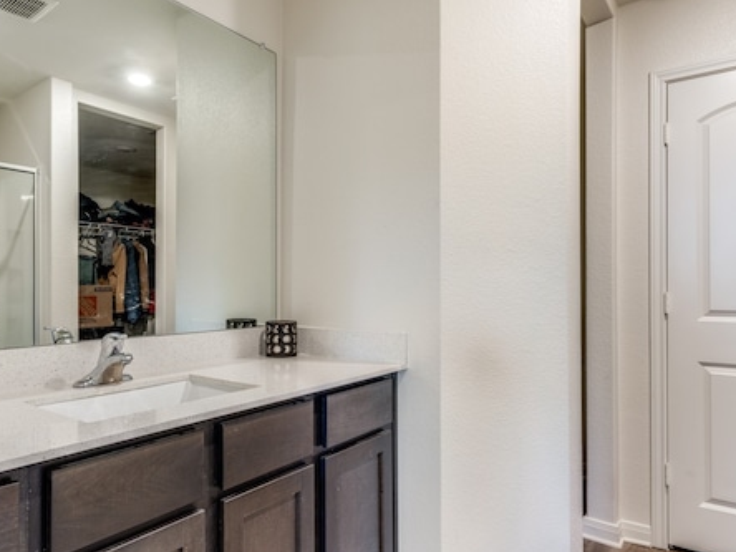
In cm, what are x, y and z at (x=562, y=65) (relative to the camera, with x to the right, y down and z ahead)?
(61, -66, 163)

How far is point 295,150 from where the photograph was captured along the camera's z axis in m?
2.06

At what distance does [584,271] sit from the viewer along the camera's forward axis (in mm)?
2500

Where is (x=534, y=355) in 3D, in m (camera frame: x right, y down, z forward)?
(0.53, 0.25, 1.63)

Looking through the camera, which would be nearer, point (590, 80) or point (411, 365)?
point (411, 365)

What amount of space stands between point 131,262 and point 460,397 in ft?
3.79

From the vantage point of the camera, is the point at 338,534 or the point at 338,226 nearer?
the point at 338,534

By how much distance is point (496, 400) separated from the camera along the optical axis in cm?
165

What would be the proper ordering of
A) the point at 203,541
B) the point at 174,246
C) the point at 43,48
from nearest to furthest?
the point at 203,541, the point at 43,48, the point at 174,246

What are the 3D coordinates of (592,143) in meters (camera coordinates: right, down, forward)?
(1.03, -0.61, 2.41)

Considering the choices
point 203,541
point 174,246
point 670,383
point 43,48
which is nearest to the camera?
point 203,541

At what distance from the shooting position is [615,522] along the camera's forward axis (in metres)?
2.32

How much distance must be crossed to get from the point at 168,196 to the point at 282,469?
101 centimetres

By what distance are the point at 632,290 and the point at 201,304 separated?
6.21 ft

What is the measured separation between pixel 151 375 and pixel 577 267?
1.42 meters

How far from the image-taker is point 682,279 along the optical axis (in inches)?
89.4

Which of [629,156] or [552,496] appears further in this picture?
[629,156]

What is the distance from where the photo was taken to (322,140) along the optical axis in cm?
198

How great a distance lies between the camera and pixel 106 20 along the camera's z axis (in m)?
1.56

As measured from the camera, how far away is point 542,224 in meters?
1.63

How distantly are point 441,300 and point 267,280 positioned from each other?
745 millimetres

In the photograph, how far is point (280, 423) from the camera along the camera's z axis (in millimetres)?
1301

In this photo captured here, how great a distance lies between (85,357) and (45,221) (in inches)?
15.8
